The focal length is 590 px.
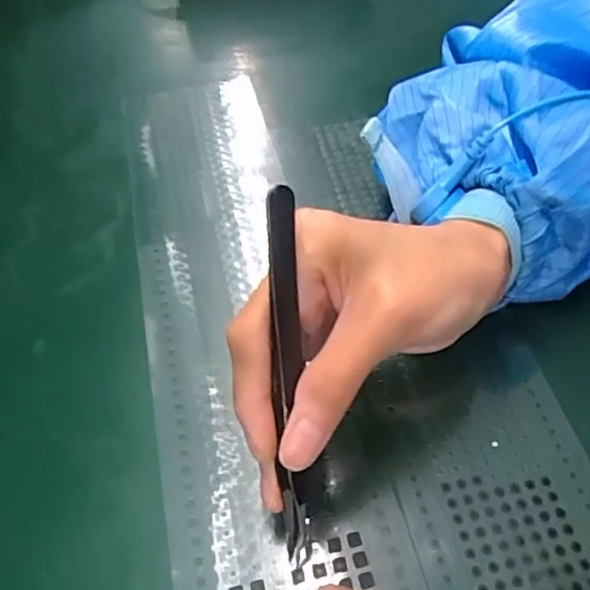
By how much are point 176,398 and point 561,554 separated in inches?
6.07

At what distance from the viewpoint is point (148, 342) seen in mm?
260

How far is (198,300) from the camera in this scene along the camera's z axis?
27.3 cm

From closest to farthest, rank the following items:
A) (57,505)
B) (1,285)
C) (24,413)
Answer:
(57,505)
(24,413)
(1,285)

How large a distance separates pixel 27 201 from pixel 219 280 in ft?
0.402

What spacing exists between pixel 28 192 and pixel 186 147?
0.088 m

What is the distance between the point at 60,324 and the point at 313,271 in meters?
0.146

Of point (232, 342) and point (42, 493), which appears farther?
point (42, 493)

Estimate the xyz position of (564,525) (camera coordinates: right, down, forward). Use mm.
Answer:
(93, 80, 190)

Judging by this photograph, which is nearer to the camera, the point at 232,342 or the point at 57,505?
the point at 232,342

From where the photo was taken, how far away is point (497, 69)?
0.775ft

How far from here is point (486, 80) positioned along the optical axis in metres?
0.238

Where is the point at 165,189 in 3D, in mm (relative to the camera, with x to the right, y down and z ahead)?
(-67, -53, 323)

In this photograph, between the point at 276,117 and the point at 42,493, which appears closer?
the point at 42,493

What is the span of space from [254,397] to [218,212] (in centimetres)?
15.7

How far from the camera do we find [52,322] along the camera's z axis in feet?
0.892

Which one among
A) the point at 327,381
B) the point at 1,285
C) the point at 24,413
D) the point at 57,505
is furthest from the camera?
the point at 1,285

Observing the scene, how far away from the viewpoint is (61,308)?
277 millimetres

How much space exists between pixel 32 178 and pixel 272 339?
0.228 m

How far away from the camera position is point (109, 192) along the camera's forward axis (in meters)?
0.324

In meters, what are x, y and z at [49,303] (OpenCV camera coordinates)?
(-0.112, 0.006, 0.279)

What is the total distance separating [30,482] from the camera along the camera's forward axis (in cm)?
22.1

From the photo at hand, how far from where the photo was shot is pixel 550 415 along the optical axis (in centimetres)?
21.9
